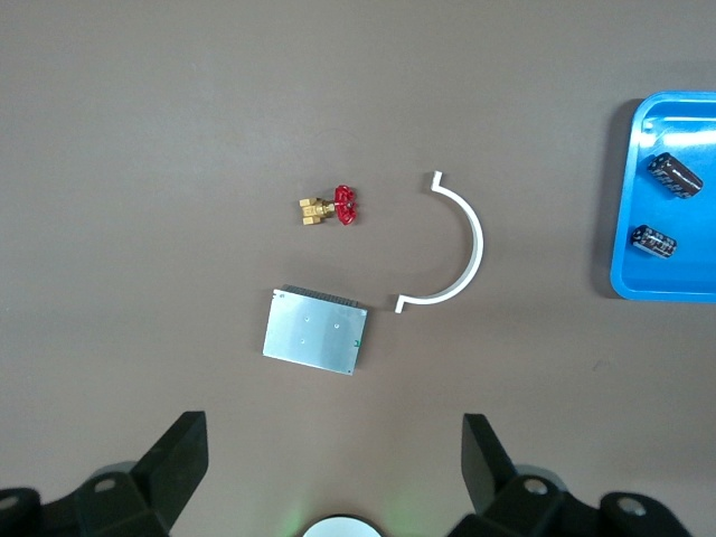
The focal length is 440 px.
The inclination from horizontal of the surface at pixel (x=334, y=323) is 1°.
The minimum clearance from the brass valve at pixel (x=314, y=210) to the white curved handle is 0.121 meters.
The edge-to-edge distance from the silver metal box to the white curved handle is 0.039 meters.
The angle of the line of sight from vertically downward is 11°.
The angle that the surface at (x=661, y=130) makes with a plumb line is 89°.
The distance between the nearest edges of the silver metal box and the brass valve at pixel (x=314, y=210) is 0.087 meters.
